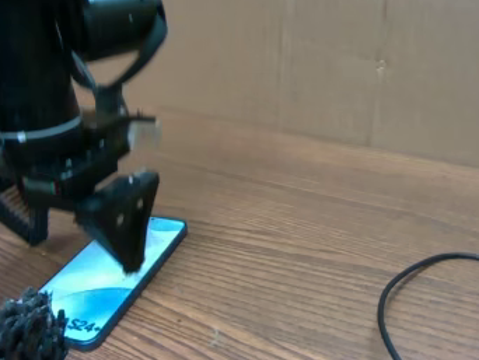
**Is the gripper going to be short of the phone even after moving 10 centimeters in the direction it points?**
yes

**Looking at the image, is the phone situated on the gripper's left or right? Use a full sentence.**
To reach the phone, the hand has to go left.

